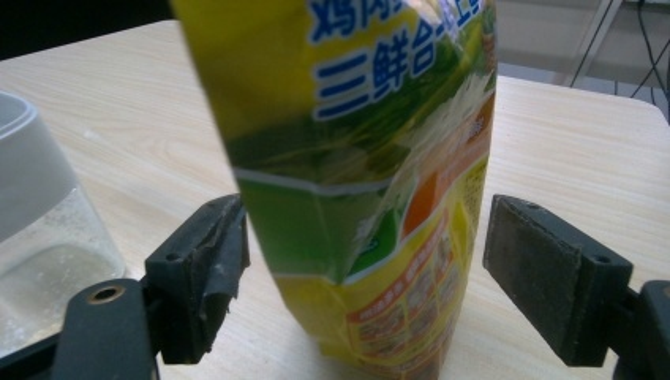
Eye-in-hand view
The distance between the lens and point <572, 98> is 408 millimetres.
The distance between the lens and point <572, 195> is 272 millimetres.
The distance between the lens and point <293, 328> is 180 millimetres.
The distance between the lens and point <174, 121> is 350 millimetres.
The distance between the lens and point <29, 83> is 414 millimetres.
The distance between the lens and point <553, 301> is 75 millimetres.
